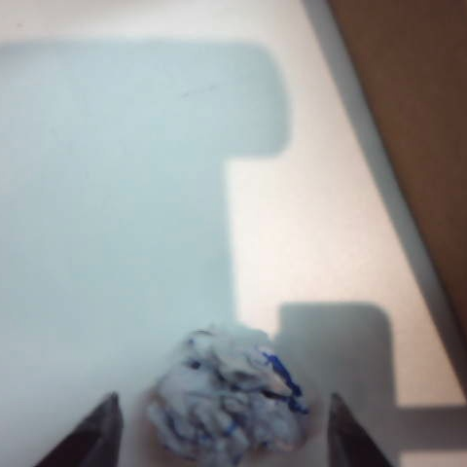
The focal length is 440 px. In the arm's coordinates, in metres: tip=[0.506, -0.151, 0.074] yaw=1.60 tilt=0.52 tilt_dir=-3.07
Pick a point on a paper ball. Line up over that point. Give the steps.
Paper ball: at (231, 394)
Going straight down, the gripper lands at: (232, 383)
Gap right in the image ≈ 0.000 m
Gap up in the image ≈ -0.004 m
Image right, in the arm's axes = (cos(yaw), sin(yaw)) = (cos(1.60), sin(1.60)) = (-0.029, 1.000)
Image up, in the arm's axes = (-sin(yaw), cos(yaw)) = (-1.000, -0.029)
Move = gap right × image right + gap up × image up = 0.000 × (-0.029, 1.000) + (-0.004) × (-1.000, -0.029) = (0.004, 0.000) m
Goal = tip + move = (0.506, -0.151) + (0.004, 0.000) = (0.510, -0.151) m
Distance to move = √(0.004² + 0.000²) = 0.004 m
Lined up before moving (within 0.02 m)? 0.004 < 0.02, so yes
